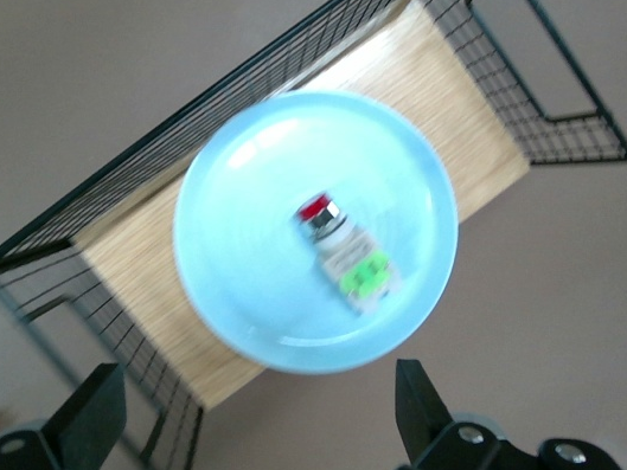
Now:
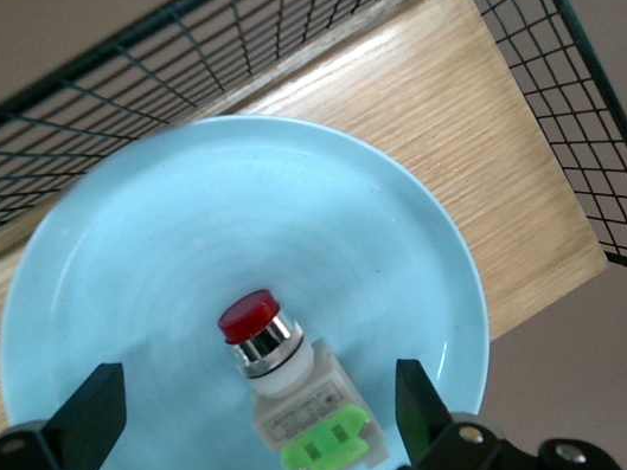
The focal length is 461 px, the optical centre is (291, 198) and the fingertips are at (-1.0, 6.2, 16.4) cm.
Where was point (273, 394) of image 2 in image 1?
[332, 248]
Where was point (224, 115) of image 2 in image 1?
[290, 92]
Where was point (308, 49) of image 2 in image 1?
[332, 51]
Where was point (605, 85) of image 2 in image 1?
[502, 53]
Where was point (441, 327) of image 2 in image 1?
[428, 212]
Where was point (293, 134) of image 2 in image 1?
[331, 100]
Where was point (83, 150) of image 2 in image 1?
[215, 118]
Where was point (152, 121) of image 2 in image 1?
[248, 100]
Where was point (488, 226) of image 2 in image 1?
[452, 148]
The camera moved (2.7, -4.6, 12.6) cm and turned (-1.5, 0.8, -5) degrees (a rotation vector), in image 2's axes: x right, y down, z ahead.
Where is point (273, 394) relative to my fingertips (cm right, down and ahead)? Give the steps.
In image 1: (332, 248)
Lens distortion: small
Without the rotation = (332, 248) rotated by (1.5, -0.8, 5) degrees = (321, 239)
Disparity in y = 239 - 394 = -155 px
Pixels from centre = 239 - 198 = 41 px
Depth = (focal length * move down - pixels from centre * move ahead) / disparity = (461 * (-4.6) - 41 * 12.6) / (-155) = (-2120.6 - 516.6) / (-155) = -2637.2 / (-155) = 17.0 cm
Right of the camera = (x - centre x) * depth / focal length = (273 - 291) * 17.0 / 461 = -0.7 cm
Down from the camera = (y - centre y) * depth / focal length = (394 - 198) * 17.0 / 461 = 7.2 cm
Offset = (right, down, depth) - fingertips = (-0.7, 7.2, 17.0) - (-1.0, 6.2, 16.4) = (0.3, 1.0, 0.6) cm
Is that point where the fingertips would close? maybe
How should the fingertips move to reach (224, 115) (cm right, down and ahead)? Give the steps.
In image 1: (290, 92)
Lens distortion: small
Without the rotation = (290, 92) rotated by (1.5, -0.8, 5) degrees = (293, 79)
Disparity in x = 293 - 224 = 69 px
Pixels from centre = 293 - 291 = 2 px
Depth = (focal length * move right - pixels from centre * move ahead) / disparity = (461 * 2.7 - 2 * 12.6) / 69 = (1244.7 - 25.2) / 69 = 1219.5 / 69 = 17.7 cm
Right of the camera = (x - centre x) * depth / focal length = (224 - 291) * 17.7 / 461 = -2.6 cm
Down from the camera = (y - centre y) * depth / focal length = (115 - 198) * 17.7 / 461 = -3.2 cm
Offset = (right, down, depth) - fingertips = (-2.6, -3.2, 17.7) - (-1.0, 6.2, 16.4) = (-1.6, -9.4, 1.3) cm
Is that point where the fingertips would close? no
